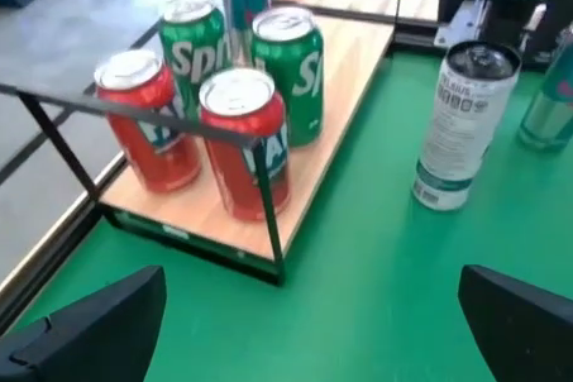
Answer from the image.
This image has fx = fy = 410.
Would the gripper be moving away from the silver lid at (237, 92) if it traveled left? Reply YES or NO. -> NO.
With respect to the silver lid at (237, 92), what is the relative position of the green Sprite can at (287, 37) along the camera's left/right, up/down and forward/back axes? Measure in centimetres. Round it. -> Right by 4 cm, up by 6 cm and forward by 4 cm.
